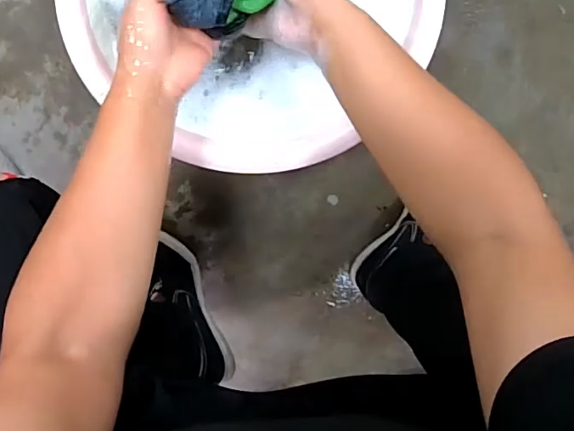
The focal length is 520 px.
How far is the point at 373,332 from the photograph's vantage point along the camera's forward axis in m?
0.813

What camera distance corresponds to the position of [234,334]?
2.597 ft

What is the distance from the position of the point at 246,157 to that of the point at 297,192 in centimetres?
16.5

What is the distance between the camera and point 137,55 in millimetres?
359

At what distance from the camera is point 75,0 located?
41.6 centimetres

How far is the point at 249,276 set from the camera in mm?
729

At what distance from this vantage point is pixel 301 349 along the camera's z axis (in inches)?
32.14

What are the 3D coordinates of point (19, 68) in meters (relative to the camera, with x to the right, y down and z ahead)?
(-0.329, -0.178, 0.567)

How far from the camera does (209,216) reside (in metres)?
0.673

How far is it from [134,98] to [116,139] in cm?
3.3

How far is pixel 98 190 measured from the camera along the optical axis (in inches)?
13.40

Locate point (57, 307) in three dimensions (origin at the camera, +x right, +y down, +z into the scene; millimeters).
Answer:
(-148, 64, 318)

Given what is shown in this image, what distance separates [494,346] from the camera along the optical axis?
287 mm

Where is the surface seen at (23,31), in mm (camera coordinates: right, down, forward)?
(-314, -218, 543)
